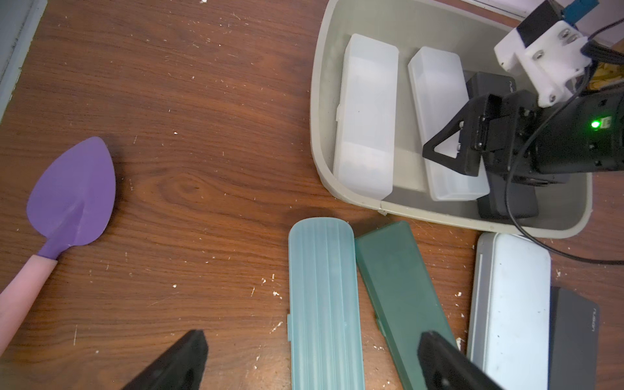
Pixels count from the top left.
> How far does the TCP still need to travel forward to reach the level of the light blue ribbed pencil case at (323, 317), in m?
About 0.096 m.
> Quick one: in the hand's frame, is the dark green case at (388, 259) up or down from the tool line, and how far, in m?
Down 0.076 m.
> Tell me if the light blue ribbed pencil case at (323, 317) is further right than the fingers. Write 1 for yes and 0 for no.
1
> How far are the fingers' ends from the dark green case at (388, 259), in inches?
About 7.0 in.
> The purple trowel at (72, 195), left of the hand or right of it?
Left.
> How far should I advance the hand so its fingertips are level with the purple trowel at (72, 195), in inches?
About 5.4 in.
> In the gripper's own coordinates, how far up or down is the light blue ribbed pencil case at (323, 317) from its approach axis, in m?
Down 0.117 m.
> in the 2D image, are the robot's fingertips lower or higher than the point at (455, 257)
Lower.
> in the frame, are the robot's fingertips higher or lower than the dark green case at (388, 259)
Lower.
